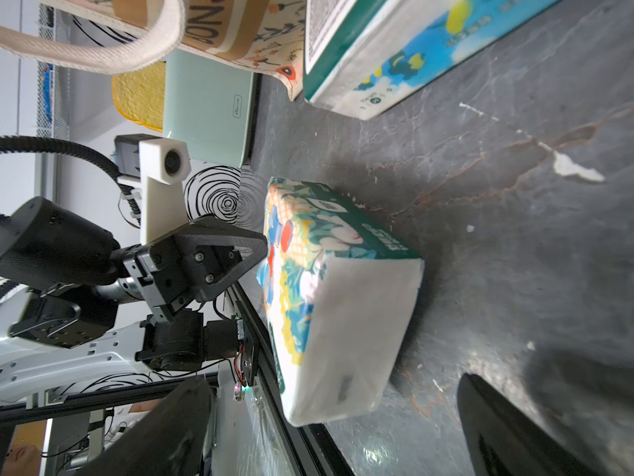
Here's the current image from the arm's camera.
The spot at pixel 525,369 appears at a camera distance of 9.3 cm.
For the spot at pixel 197,67 versus the spot at pixel 309,289, the deeper object is the spot at pixel 197,67.
Measured point to point, the spot at pixel 52,211 and the spot at pixel 197,67 are 37.8 cm apart.
A string stretched from the spot at pixel 392,294 to the spot at pixel 309,289 would measure 4.0 cm.
Taking the spot at pixel 392,294 as the reference, the spot at pixel 52,211 is farther away by 10.8 cm.
